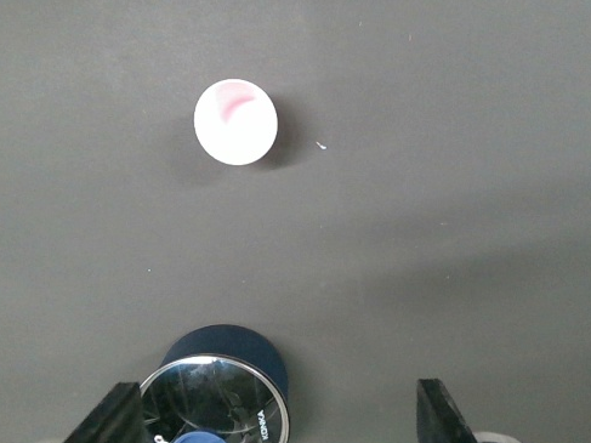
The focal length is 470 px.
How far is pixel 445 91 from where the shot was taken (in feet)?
1.639

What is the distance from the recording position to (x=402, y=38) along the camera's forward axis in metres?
0.489

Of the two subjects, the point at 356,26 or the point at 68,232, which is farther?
the point at 68,232

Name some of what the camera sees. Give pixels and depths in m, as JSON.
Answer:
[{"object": "pink cup", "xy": [236, 121], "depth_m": 0.506}]

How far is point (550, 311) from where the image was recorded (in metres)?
0.554

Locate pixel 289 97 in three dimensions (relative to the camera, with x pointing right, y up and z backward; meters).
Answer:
(-0.006, 0.132, -0.506)

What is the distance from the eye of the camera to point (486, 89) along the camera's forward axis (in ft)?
1.633

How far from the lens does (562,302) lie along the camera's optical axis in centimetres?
55.1

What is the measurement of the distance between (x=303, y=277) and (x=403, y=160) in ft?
0.575

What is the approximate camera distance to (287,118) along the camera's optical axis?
51.1 cm

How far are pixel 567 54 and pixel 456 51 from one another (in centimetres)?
11.8

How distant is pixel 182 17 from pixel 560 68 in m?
0.400

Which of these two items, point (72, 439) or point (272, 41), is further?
point (272, 41)

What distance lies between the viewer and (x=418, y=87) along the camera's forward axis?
49.9 cm

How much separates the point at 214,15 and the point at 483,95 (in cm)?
29.5

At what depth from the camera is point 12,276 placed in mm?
561

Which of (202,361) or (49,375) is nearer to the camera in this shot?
(202,361)

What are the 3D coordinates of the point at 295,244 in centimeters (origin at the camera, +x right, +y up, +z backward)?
(0.0, -2.7, -54.3)
